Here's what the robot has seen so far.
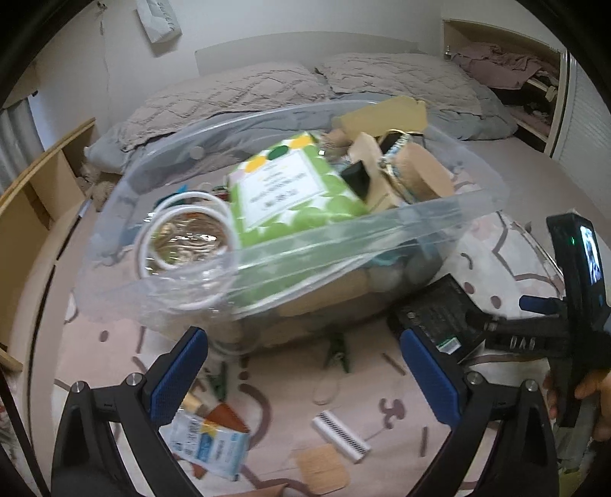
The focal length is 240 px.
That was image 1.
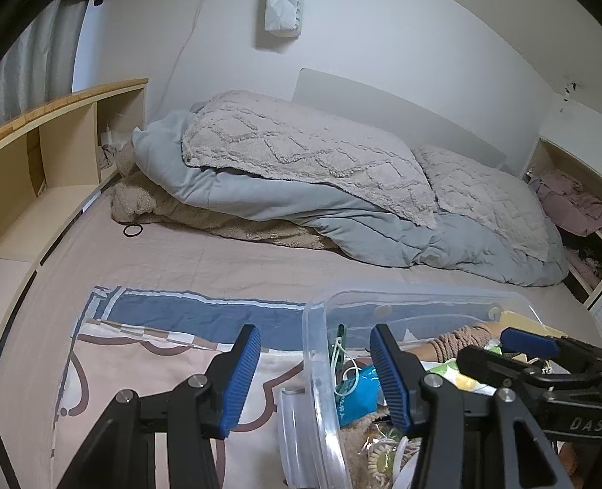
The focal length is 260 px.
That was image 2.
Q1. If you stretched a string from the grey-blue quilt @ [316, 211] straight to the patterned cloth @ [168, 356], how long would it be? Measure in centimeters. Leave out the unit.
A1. 42.3

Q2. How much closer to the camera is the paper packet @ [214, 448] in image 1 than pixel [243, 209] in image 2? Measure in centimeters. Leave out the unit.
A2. 36.0

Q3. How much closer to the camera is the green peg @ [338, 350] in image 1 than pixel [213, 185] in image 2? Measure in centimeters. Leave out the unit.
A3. 25.2

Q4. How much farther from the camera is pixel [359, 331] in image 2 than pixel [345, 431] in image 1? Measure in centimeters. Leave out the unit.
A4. 7.9

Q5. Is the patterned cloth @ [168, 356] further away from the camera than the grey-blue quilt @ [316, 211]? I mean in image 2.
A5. no

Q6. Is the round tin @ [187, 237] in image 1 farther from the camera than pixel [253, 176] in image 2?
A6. no

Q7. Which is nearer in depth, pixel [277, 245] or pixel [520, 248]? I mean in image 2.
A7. pixel [277, 245]

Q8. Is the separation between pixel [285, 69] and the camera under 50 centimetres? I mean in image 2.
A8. no

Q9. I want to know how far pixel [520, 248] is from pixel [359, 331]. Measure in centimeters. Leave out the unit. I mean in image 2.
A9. 94.6

